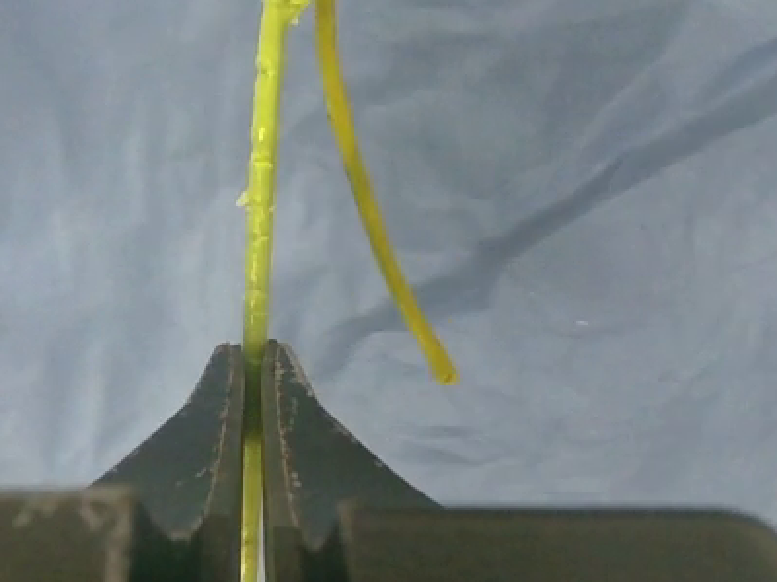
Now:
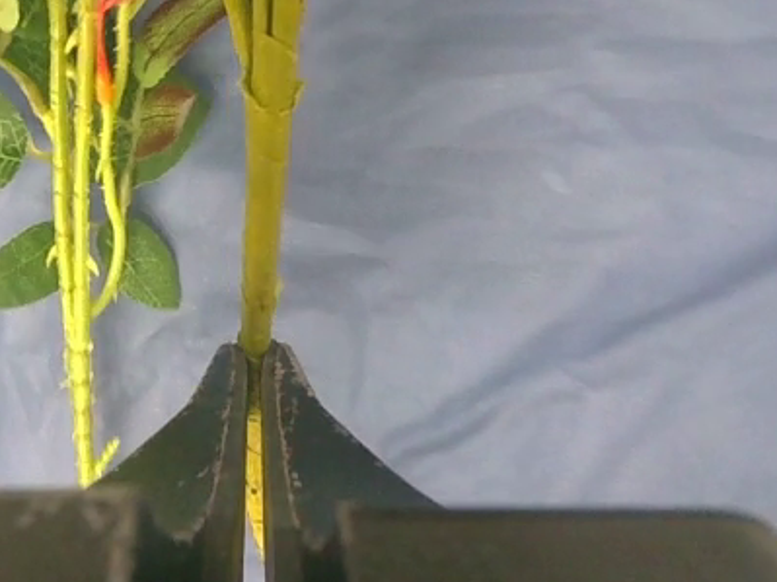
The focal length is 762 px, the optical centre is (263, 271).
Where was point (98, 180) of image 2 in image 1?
moved
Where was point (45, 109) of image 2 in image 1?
moved
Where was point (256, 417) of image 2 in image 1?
moved
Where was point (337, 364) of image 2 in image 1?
[459, 140]
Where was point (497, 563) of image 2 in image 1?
on the gripper
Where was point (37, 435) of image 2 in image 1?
[193, 238]
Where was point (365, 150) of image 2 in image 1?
out of view
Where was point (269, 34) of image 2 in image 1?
out of view
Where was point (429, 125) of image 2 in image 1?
out of view
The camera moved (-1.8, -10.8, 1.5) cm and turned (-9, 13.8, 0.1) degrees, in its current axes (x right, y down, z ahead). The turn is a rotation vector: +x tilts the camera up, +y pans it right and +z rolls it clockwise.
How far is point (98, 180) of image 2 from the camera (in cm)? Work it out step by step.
Same point in image 1: it moved, so can't triangulate
Depth by eye ≈ 19.8 cm
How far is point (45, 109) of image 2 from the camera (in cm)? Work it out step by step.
Same point in image 1: it moved, so can't triangulate
Depth by eye ≈ 19.1 cm
